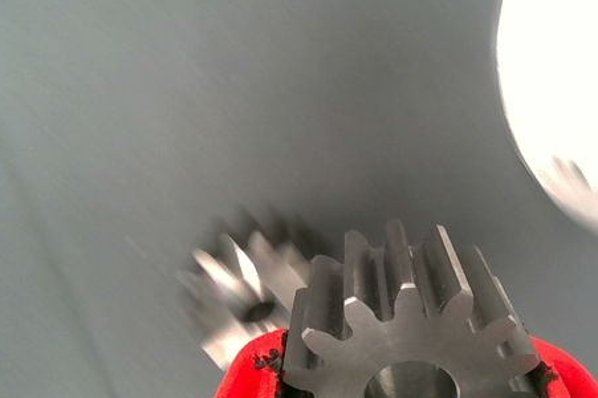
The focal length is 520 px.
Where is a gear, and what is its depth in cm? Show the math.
Location: (411, 354)
Edges: (287, 355), (536, 355)
Size in pixels = 536 - 287 = 249 px
True size ≈ 3.8 cm
Distance from the camera = focal length · true size / size in pixels = 520 · 3.8 / 249 = 7.9 cm
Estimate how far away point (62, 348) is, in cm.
20.6
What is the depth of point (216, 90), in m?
0.173
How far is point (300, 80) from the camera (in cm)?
17.4
